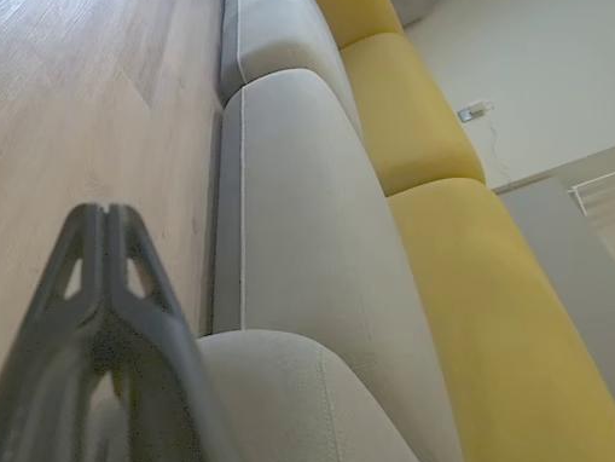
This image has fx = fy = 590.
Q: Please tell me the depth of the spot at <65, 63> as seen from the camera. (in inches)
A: 41.2 inches
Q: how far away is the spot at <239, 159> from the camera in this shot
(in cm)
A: 155.4 centimetres
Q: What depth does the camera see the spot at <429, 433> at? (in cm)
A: 117.7 centimetres
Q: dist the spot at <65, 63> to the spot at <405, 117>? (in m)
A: 1.568 metres
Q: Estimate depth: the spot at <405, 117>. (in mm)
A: 2388 millimetres
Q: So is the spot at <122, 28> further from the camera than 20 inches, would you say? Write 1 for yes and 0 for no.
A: 1
